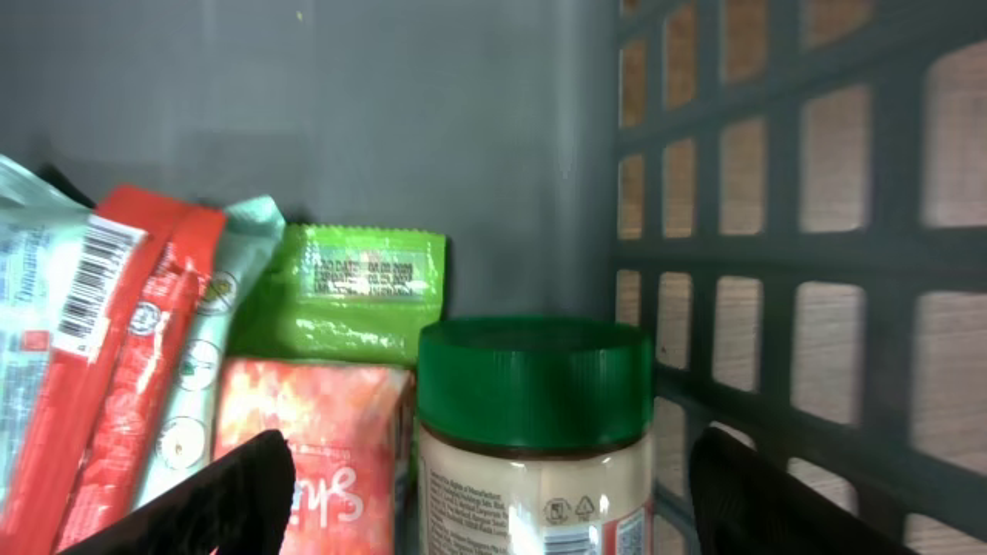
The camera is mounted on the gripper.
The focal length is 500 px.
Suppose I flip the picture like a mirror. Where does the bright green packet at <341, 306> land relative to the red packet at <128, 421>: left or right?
left
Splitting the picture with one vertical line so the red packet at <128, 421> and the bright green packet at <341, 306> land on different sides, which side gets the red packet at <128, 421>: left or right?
left
